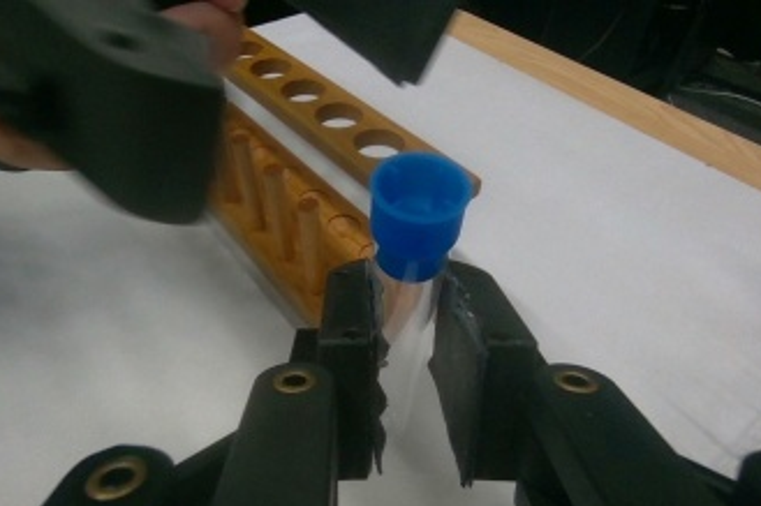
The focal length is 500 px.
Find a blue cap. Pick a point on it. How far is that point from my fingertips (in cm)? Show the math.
Where the fingertips would meet: at (395, 306), depth ≈ 11.2 cm
Blue cap: at (419, 181), depth ≈ 7.1 cm
Ahead = object depth − fingertip depth = 7.1 − 11.2 = -4.1 cm
Right of the fingertips ≈ 0.0 cm
Down from the fingertips ≈ -2.0 cm
Total distance = √(ahead² + right² + down²) = √((-4.1)² + 0.0² + (-2.0)²) = 4.6 cm
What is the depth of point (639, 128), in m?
0.426
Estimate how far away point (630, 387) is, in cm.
23.7
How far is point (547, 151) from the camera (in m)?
0.368
